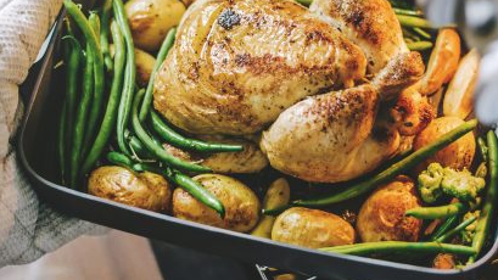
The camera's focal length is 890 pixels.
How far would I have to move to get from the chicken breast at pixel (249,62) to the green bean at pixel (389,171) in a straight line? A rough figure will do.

13 cm.

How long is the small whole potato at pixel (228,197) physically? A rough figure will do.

6 cm.

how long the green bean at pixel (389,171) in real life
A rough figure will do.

16 cm.

